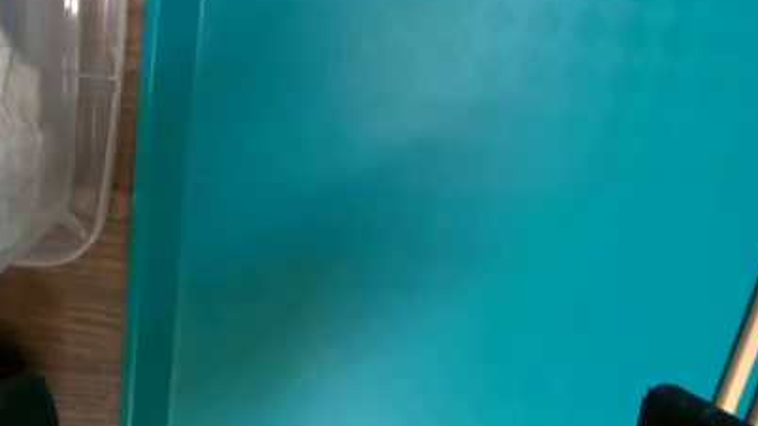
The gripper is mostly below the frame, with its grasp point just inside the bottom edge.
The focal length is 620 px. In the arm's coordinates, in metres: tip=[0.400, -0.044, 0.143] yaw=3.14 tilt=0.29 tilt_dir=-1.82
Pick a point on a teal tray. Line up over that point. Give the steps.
Teal tray: at (494, 49)
Going straight down, the gripper lands at: (319, 212)
Gap right in the picture ≈ 0.065 m
Gap up in the picture ≈ 0.063 m
Picture right, in the arm's axes = (cos(yaw), sin(yaw)) = (cos(3.14), sin(3.14)) = (-1.000, 0.002)
Picture up, in the arm's axes = (-sin(yaw), cos(yaw)) = (-0.002, -1.000)
Move = gap right × picture right + gap up × picture up = 0.065 × (-1.000, 0.002) + 0.063 × (-0.002, -1.000) = (-0.065, -0.063) m
Goal = tip + move = (0.400, -0.044) + (-0.065, -0.063) = (0.335, -0.107) m
Length of the move = √((-0.065)² + (-0.063)²) = 0.091 m
Lined up already (within 0.02 m)? 0.091 ≥ 0.02, so no
